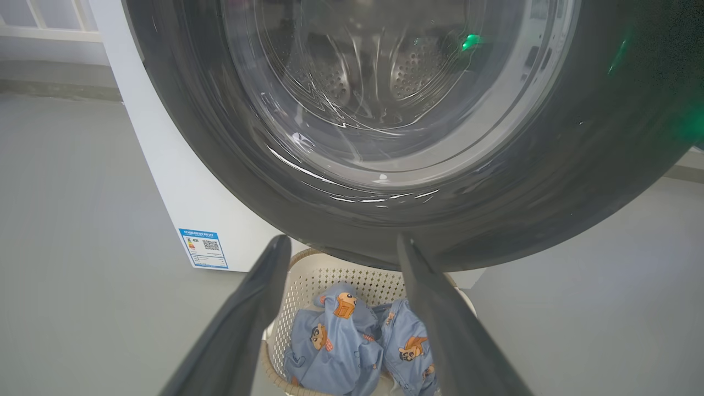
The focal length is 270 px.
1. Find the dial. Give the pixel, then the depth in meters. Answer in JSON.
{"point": null, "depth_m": null}
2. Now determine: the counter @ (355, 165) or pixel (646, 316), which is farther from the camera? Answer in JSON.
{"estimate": null}
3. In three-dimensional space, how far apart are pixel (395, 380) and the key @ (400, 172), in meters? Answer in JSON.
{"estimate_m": null}
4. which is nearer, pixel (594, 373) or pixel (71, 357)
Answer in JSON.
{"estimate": "pixel (71, 357)"}
